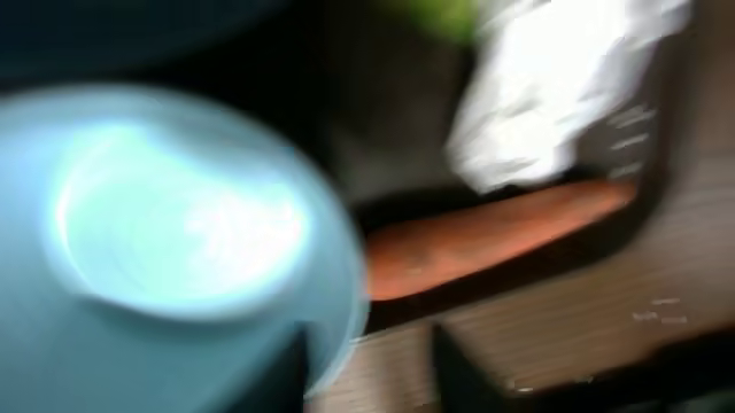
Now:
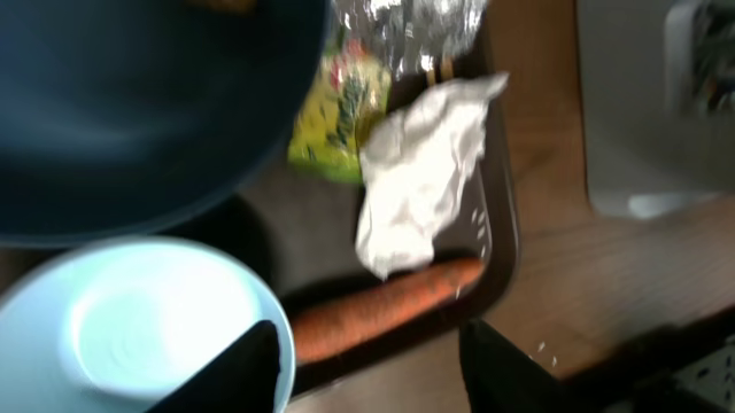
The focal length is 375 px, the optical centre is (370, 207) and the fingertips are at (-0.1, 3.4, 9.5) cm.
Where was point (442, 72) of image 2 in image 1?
out of view
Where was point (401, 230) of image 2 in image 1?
[522, 123]
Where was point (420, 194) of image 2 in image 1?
[560, 71]
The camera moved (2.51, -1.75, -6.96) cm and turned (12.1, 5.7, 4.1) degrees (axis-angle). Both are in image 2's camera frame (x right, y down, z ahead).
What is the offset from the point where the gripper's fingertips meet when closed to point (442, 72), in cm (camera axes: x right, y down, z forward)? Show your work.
Match in image 1: out of view, so can't triangulate
Depth ≈ 22.4 cm
Right of the camera = (x - centre x) * depth / focal length = (442 - 370) * 22.4 / 375 = 4.3 cm
Down from the camera = (y - centre y) * depth / focal length = (72 - 207) * 22.4 / 375 = -8.1 cm
From the fingertips = (right, down, depth) - fingertips = (4.3, -8.1, 22.4) - (-0.1, 3.4, 9.5) = (4.4, -11.5, 12.9) cm
Is that point where the fingertips would close? no
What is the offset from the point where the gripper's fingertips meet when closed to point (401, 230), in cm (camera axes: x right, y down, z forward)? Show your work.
Match in image 1: (522, 123)
Lens distortion: small
With the camera's turn undone = (522, 123) rotated by (-12.1, -5.7, -4.1) degrees = (474, 196)
Disparity in x = 474 - 401 = 73 px
Pixels from centre = 474 - 370 = 104 px
Depth = (focal length * move right - pixels from centre * move ahead) / disparity = (375 * 2.51 - 104 * (-6.96)) / 73 = (941.25 - (-723.84)) / 73 = 1665.09 / 73 = 22.8 cm
Right of the camera = (x - centre x) * depth / focal length = (401 - 370) * 22.8 / 375 = 1.9 cm
Down from the camera = (y - centre y) * depth / focal length = (230 - 207) * 22.8 / 375 = 1.4 cm
From the fingertips = (right, down, depth) - fingertips = (1.9, 1.4, 22.8) - (-0.1, 3.4, 9.5) = (2.0, -2.0, 13.3) cm
Is that point where the fingertips would close? no
